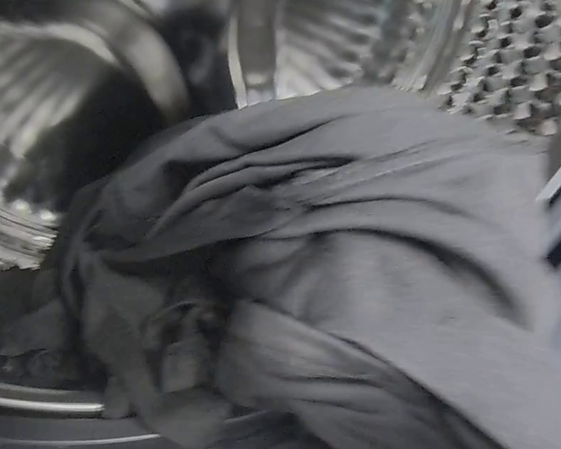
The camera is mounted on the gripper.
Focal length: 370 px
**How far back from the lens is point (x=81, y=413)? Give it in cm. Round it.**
12

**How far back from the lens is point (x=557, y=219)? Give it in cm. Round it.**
14

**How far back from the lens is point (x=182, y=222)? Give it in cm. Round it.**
13

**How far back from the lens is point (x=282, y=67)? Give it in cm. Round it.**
28

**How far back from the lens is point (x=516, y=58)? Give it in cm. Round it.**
27

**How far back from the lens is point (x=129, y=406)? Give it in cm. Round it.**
13

